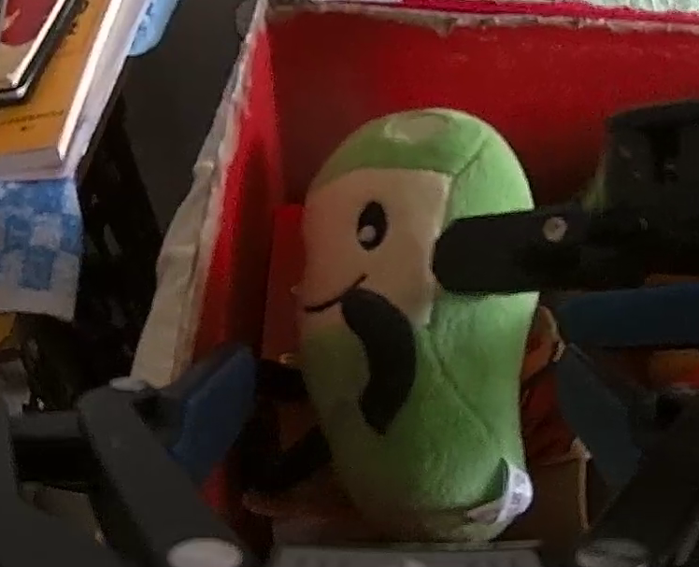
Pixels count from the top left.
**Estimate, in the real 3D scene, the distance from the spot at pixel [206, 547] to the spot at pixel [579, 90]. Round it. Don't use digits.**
twenty-two centimetres

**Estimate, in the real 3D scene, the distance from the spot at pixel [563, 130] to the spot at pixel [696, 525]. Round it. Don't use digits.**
twenty-one centimetres

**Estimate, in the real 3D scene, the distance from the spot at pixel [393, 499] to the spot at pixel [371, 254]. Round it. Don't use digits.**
six centimetres

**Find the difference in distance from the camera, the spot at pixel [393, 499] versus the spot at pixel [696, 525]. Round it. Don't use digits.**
ten centimetres

